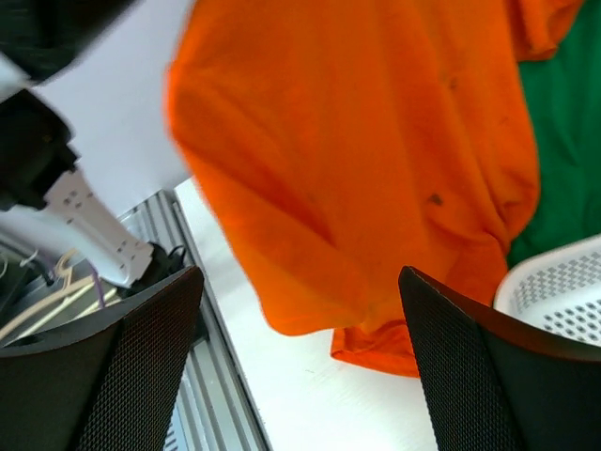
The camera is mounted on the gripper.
Aligning the TCP with the white basket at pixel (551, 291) requires a shift to the right.
The remaining forward travel before the fingers are even with the white basket is 13 cm.
